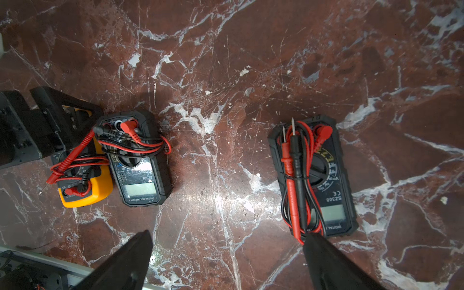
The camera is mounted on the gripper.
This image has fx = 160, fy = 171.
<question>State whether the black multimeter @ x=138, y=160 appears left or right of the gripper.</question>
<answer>From what I can see, left.</answer>
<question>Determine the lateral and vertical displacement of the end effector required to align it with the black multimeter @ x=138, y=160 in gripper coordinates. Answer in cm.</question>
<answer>Move 11.4 centimeters left and 2.0 centimeters down.</answer>
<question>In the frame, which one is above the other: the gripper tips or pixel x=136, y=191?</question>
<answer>In the frame, pixel x=136, y=191 is above the gripper tips.</answer>
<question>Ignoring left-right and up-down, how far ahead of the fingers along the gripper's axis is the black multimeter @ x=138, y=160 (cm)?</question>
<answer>Estimated 11.4 centimeters.</answer>
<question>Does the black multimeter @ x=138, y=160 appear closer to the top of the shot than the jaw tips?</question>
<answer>Yes.</answer>
